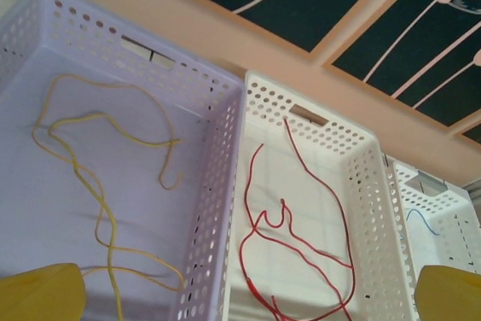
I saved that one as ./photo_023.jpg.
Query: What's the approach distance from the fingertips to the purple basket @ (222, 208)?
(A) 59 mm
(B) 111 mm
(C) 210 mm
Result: C
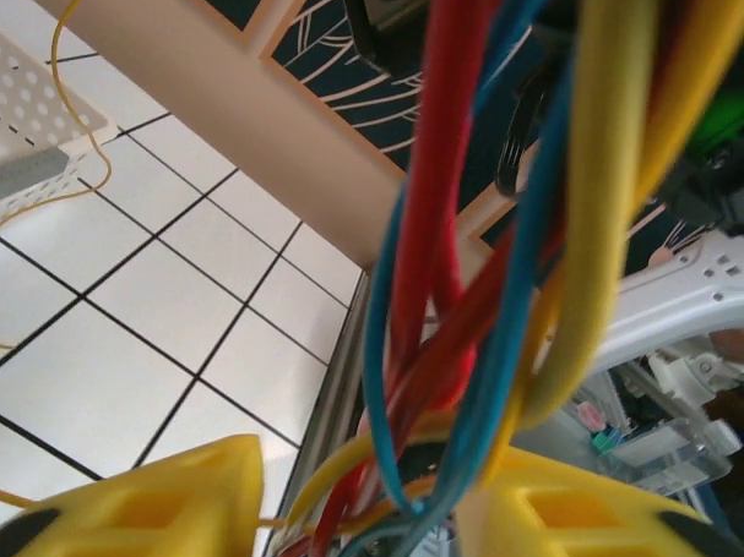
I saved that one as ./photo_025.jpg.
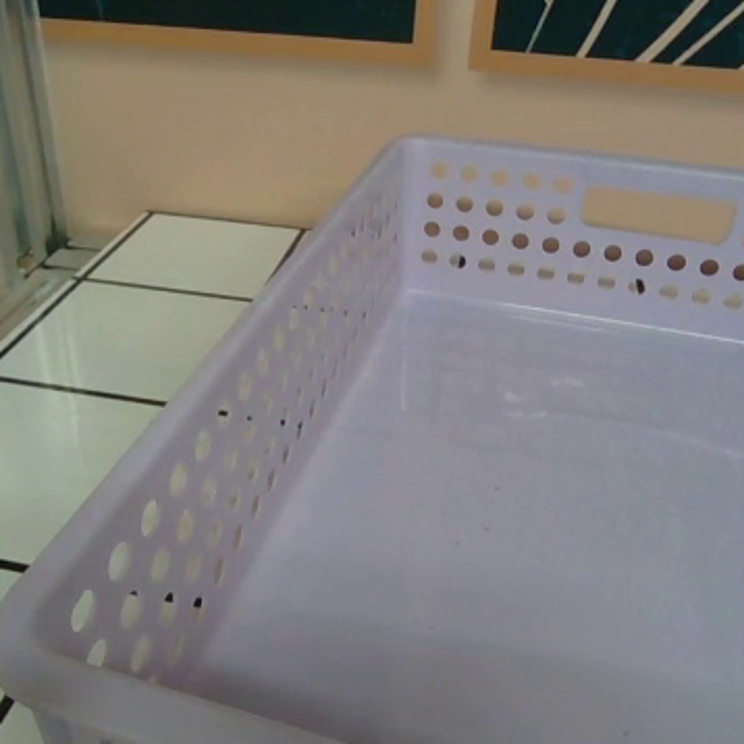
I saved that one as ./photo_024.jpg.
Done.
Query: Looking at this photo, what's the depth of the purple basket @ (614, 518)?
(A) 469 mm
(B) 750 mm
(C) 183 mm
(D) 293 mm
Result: D
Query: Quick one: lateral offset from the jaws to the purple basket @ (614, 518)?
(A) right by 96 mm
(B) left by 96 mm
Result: A
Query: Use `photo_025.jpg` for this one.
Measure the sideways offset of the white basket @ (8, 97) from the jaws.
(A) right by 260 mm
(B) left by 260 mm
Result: B
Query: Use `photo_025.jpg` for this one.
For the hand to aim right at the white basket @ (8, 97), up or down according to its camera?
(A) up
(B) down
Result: A
